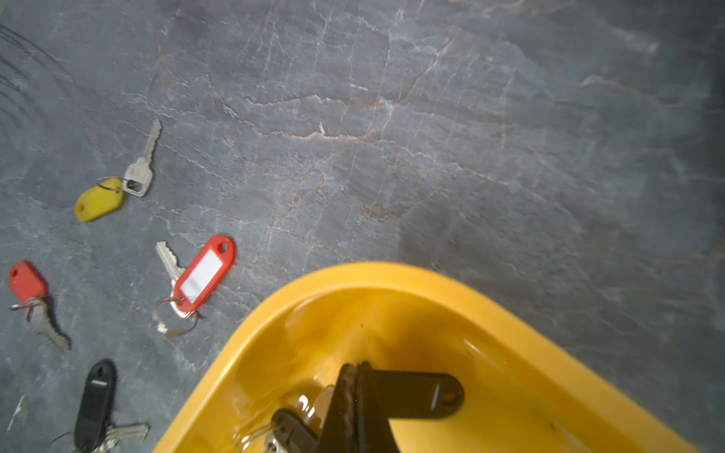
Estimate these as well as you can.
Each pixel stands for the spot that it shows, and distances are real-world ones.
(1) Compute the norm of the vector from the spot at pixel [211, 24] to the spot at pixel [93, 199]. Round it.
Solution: Estimated: 15 centimetres.
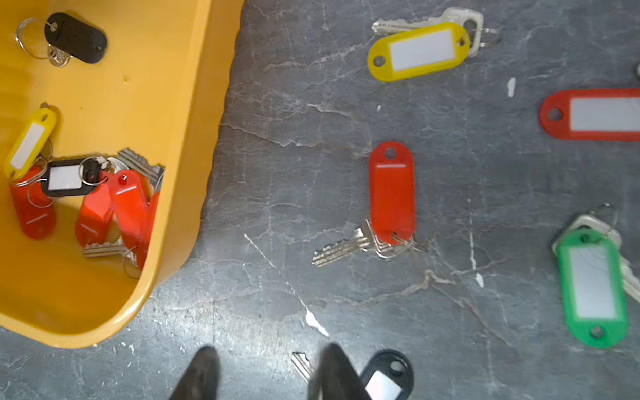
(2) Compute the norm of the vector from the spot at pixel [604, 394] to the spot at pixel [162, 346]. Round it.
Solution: Estimated: 22 centimetres.
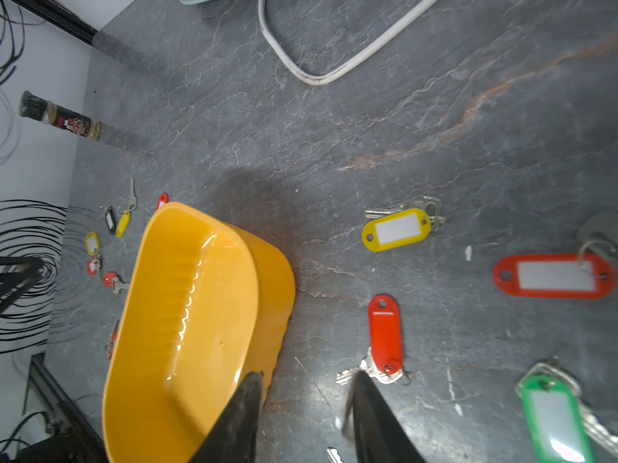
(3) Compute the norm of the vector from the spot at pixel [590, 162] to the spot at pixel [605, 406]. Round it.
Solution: Estimated: 12 centimetres.
